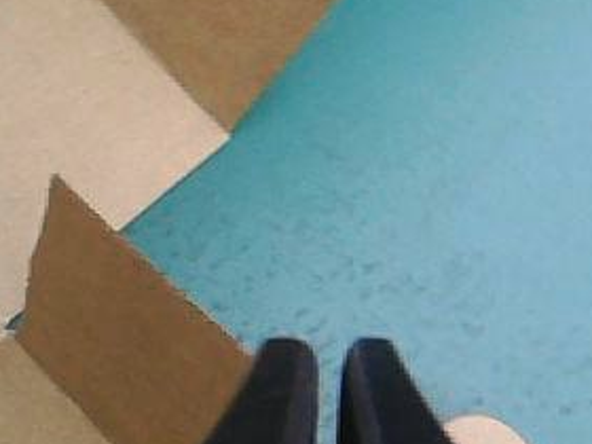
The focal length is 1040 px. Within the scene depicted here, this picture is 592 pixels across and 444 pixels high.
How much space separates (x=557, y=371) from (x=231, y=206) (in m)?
0.13

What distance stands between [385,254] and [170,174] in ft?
0.28

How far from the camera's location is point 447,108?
0.41 m

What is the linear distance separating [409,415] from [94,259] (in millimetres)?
197

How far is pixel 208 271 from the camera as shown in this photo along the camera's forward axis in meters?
0.37

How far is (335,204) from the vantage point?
0.39 m

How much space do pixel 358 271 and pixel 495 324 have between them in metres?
0.05

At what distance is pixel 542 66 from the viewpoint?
421 mm

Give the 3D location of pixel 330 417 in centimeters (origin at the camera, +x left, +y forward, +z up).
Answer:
(-0.4, 11.1, -2.0)

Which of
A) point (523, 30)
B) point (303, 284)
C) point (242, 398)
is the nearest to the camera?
point (242, 398)

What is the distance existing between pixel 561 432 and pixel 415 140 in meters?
0.12

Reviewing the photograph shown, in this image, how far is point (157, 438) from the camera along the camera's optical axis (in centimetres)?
32.2

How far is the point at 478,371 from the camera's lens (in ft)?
1.24

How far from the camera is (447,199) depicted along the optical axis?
15.54 inches

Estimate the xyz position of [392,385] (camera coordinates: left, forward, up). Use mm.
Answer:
(-10, 106, -16)

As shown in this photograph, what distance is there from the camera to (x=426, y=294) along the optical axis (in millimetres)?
382

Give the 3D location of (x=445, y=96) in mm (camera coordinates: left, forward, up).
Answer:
(-59, 408, 50)

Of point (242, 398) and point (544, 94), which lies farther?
point (544, 94)

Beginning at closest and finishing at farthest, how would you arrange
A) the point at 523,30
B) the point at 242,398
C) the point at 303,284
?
the point at 242,398
the point at 303,284
the point at 523,30

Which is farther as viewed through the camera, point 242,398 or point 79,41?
point 79,41

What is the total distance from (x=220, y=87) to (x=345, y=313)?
0.09 metres

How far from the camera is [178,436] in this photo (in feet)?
1.02

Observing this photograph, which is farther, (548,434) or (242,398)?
(548,434)
